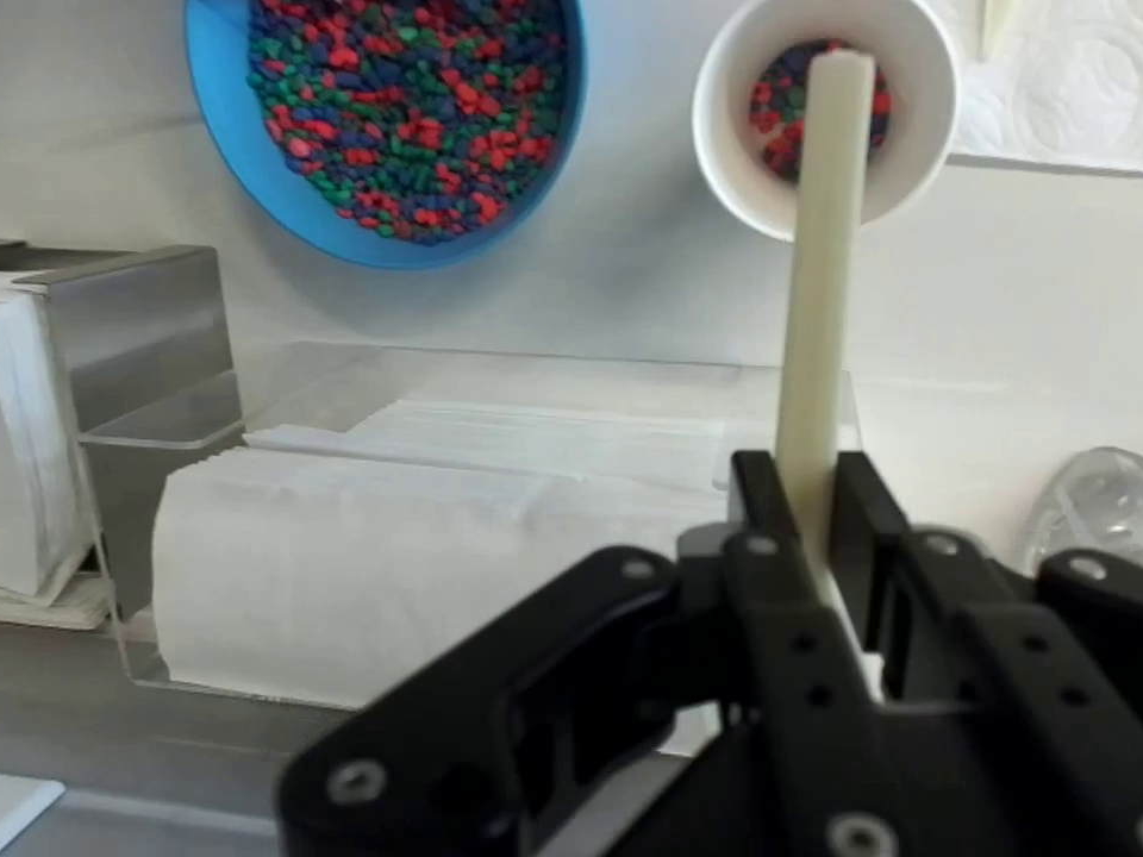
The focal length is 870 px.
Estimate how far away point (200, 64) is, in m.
0.377
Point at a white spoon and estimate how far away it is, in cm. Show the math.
Position in the image: (819, 275)
Opposite edges: (786, 323), (845, 328)
Size in the image = sqrt((845 - 786)**2 + (328 - 323)**2) = 59 px
Physical size ~ 1.0 cm
Depth = focal length * physical size / size in the image = 870 * 1.0 / 59 = 14.7 cm
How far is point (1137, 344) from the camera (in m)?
0.414
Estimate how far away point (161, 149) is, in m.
0.461
